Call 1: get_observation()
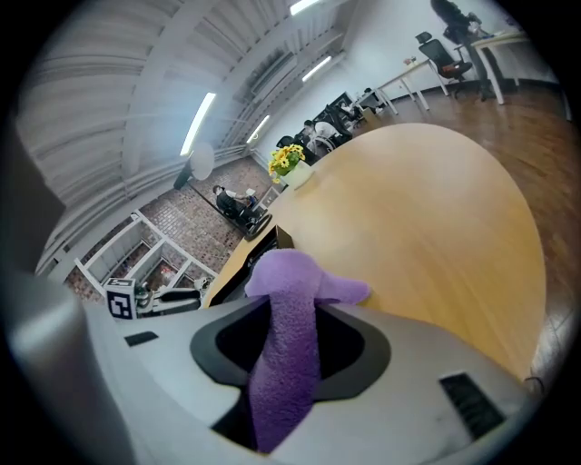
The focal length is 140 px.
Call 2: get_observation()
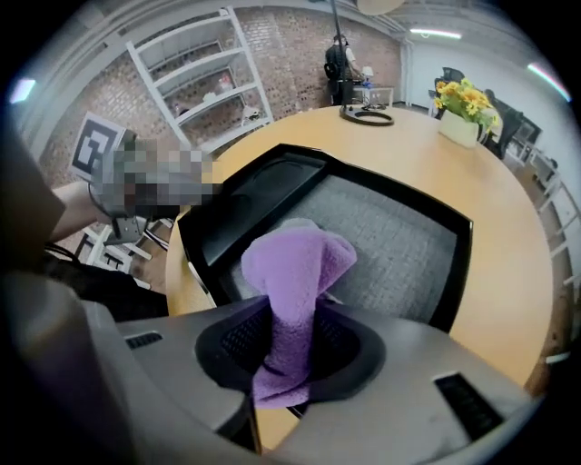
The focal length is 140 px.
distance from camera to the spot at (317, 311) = 8.6 centimeters
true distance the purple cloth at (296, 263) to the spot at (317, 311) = 3.7 centimeters
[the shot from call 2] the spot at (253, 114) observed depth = 126.9 centimeters
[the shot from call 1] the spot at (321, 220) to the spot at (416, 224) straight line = 15.9 centimeters
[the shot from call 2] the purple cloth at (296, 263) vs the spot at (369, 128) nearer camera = The purple cloth at (296, 263)
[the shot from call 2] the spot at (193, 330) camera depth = 4.5 centimeters
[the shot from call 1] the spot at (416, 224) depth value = 10.5 centimeters
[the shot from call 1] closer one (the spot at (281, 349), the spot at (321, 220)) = The spot at (281, 349)
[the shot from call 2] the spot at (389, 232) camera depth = 12.6 centimeters
